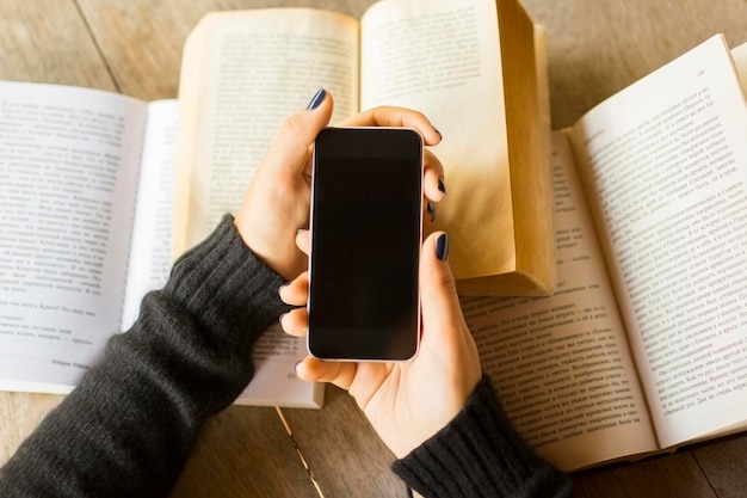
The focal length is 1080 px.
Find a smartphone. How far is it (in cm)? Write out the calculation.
Pixel: (366, 245)
Opposite edges: (362, 360), (369, 128)
Apparent size = sqrt((369 - 362)^2 + (360 - 128)^2) = 232 px
Actual size: about 12.3 cm
Depth = focal length * actual size / apparent size = 1080 * 12.3 / 232 = 57.3 cm
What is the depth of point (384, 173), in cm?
57.6
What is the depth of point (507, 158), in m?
0.62
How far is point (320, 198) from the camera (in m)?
0.58
